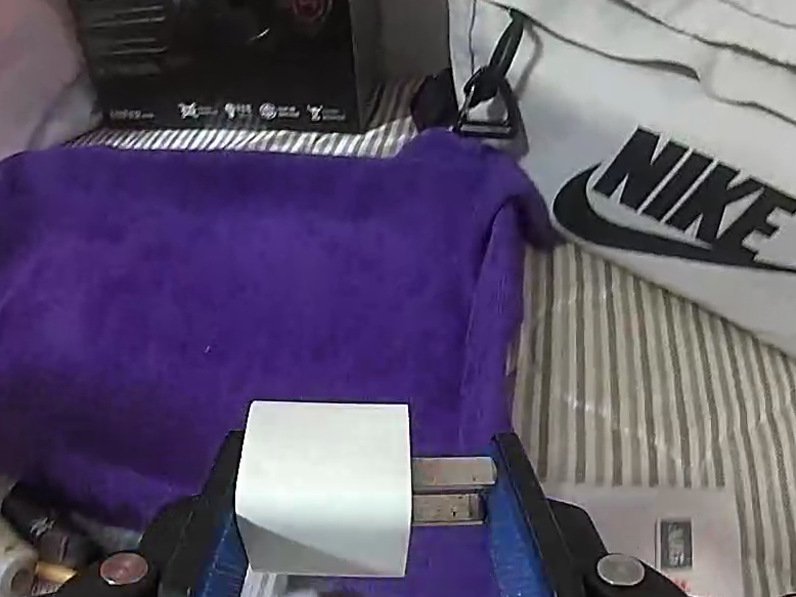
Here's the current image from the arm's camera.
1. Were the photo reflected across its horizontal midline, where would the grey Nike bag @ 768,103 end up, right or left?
right
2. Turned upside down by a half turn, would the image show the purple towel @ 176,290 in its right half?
yes
